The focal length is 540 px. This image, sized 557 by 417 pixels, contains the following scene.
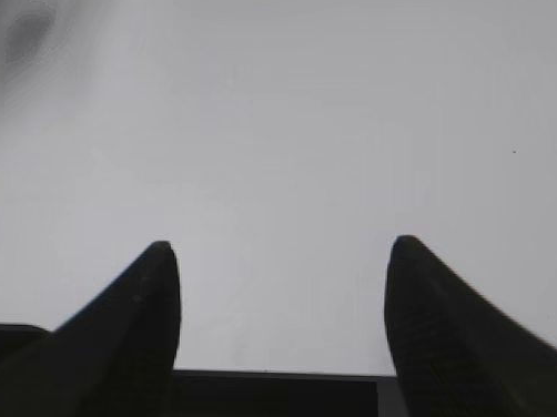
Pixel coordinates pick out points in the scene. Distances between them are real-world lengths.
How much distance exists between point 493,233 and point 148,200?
0.775 ft

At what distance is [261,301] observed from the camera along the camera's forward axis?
1.144 feet

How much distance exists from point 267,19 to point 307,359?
287mm

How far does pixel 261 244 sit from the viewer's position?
1.202 feet

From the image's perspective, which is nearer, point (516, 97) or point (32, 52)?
point (516, 97)

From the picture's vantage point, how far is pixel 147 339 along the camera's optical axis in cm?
9.8

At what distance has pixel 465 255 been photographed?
0.35m

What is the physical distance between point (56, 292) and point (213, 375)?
0.383 ft

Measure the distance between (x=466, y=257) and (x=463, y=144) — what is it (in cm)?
8.9

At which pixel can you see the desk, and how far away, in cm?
[322,122], 41.0 cm

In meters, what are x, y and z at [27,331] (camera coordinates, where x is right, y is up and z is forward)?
(-0.155, -0.075, 0.349)

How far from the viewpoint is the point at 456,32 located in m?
0.44

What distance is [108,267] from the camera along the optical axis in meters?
0.37

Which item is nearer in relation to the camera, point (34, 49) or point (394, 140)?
point (394, 140)

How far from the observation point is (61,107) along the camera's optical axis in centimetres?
43.1

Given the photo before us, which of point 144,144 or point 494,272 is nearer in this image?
point 494,272

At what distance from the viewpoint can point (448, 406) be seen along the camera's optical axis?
0.09 m

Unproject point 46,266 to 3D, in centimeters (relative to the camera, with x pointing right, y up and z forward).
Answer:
(-15.3, -3.8, 36.9)
